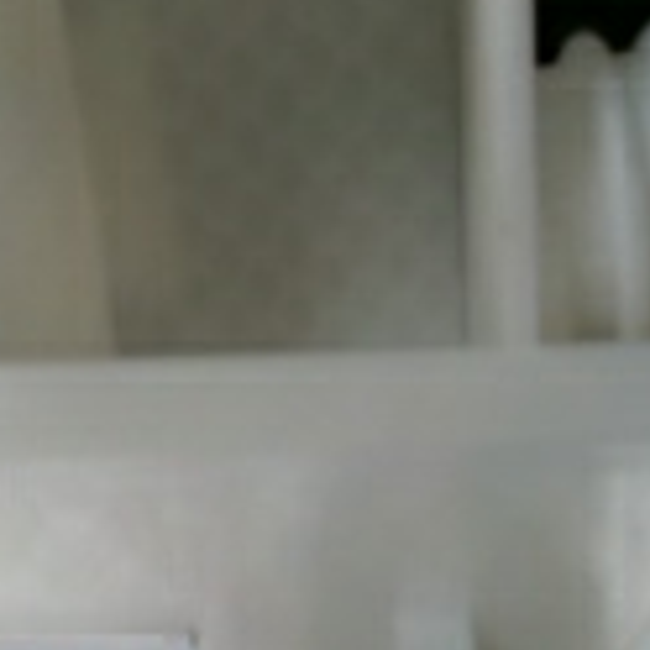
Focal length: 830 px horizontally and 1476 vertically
point (23,154) depth (from camera): 0.109 m
distance camera to point (28,149): 0.111 m
point (117,621) camera range: 0.076 m
point (437,332) behind point (91,621) (depth): 0.061 m
estimated 3D distance, point (91,621) to point (228,243): 0.063 m
Distance (point (81,626), point (117,621)): 0.003 m
sensor-to-point (228,243) distance: 0.135 m
